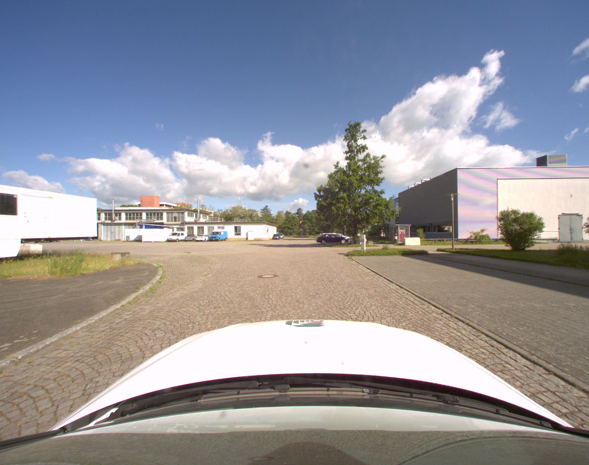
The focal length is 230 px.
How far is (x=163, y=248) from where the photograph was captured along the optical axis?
27810 millimetres

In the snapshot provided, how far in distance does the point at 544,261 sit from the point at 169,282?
15.2 m

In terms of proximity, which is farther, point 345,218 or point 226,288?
point 345,218

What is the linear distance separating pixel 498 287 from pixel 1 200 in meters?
21.4

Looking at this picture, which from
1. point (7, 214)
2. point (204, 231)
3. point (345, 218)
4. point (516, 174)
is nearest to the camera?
point (7, 214)

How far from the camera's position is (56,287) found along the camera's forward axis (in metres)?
6.98

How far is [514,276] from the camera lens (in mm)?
7363

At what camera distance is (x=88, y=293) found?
6.15m

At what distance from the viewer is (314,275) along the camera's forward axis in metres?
8.64

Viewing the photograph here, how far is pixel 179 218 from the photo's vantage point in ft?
183

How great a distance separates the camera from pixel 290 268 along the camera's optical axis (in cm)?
1040

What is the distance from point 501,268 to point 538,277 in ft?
5.66

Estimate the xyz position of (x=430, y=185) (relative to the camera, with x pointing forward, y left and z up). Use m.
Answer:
(32.10, -19.07, 6.46)

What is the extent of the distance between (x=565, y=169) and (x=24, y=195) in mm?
46350

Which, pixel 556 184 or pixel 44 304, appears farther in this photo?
pixel 556 184

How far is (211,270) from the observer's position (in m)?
10.5

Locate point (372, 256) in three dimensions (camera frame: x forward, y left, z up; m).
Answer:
(14.64, -4.93, -1.51)

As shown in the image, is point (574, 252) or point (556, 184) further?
point (556, 184)

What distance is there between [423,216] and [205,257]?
31191 millimetres

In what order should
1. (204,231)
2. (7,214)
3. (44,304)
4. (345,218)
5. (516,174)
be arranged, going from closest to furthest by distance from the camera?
(44,304) < (7,214) < (345,218) < (516,174) < (204,231)

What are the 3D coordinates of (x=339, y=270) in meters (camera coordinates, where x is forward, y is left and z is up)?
(9.60, -1.87, -1.56)

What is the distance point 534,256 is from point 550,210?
2268 centimetres

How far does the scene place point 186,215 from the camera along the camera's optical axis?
5607 cm
